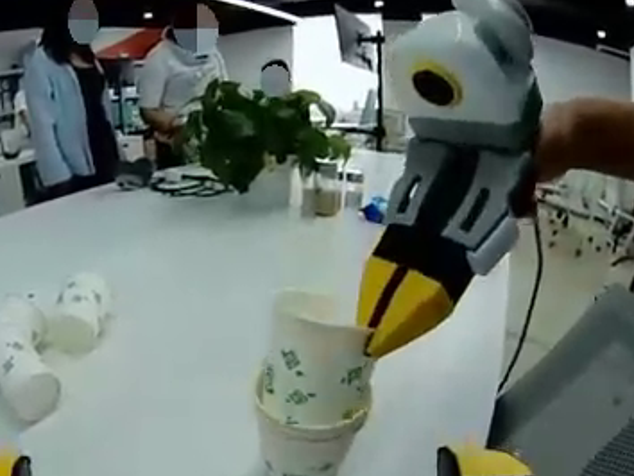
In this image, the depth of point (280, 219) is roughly 82.7 cm.
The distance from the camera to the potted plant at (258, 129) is 76.8 cm.
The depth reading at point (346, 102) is 555.1 cm.
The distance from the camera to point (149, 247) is 63.5 cm.
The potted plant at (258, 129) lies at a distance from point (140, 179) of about 51.2 cm.
